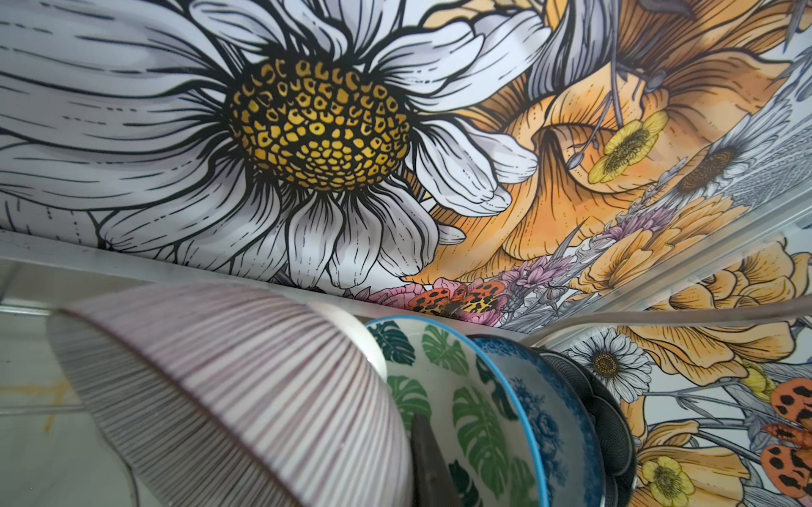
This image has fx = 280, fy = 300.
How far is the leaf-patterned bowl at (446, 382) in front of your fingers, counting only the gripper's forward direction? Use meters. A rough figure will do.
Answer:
about 0.05 m
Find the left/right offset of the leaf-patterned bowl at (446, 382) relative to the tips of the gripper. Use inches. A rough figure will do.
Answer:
right: 1 in
